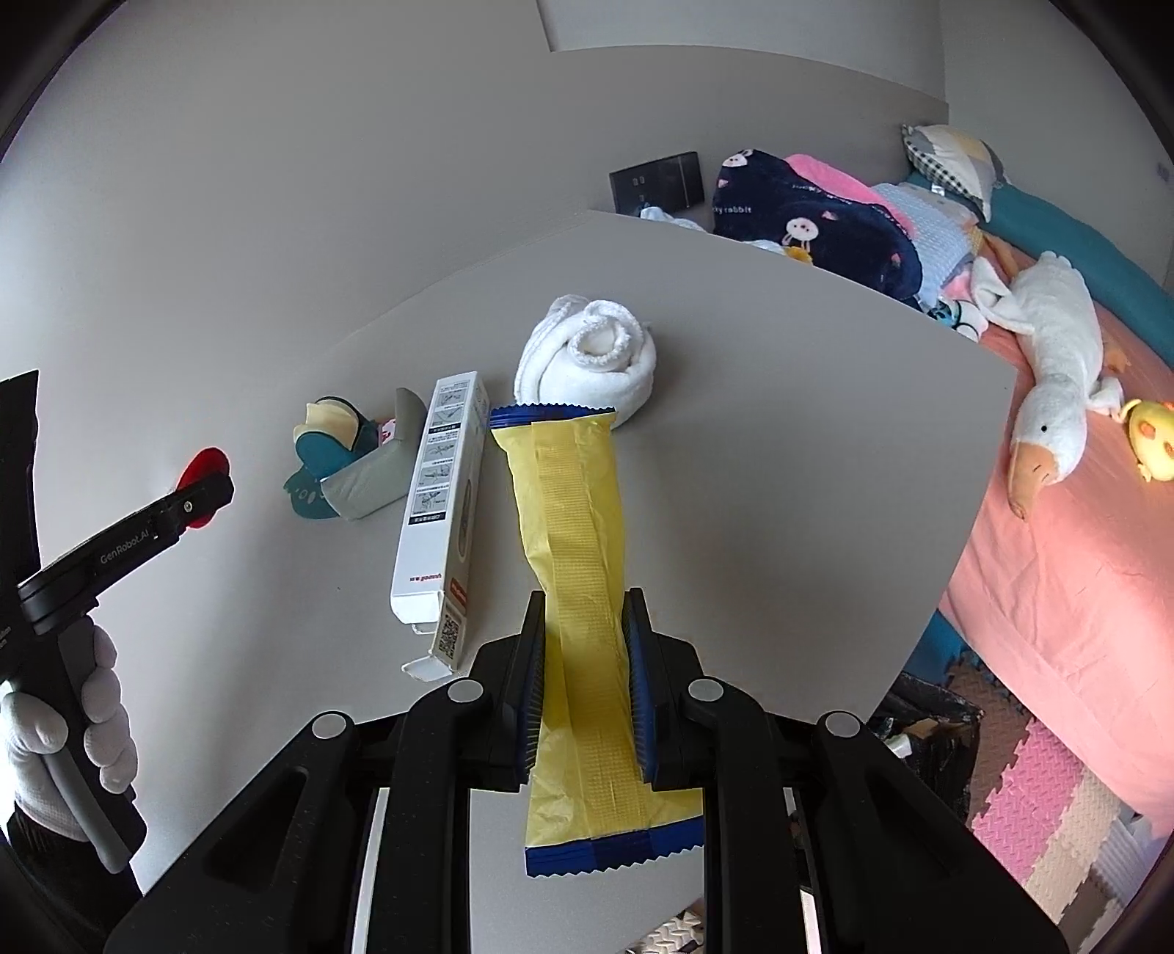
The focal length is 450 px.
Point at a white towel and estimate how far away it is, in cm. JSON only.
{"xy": [588, 356], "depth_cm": 18.6}
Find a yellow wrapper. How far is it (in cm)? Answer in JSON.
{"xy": [588, 789], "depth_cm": 8.4}
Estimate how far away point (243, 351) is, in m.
0.324
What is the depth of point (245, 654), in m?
0.191
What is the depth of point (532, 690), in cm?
8.1
